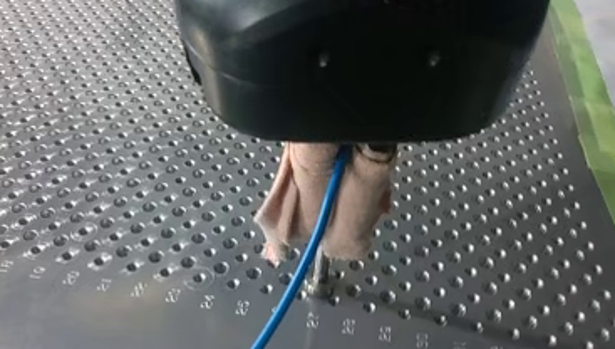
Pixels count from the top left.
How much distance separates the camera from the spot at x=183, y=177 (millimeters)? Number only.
362
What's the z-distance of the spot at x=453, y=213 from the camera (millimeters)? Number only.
354
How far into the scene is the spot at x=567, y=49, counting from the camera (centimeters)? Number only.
57.1
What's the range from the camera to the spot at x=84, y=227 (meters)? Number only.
0.319
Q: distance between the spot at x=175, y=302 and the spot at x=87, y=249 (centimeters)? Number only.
7.2
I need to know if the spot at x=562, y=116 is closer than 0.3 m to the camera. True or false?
False
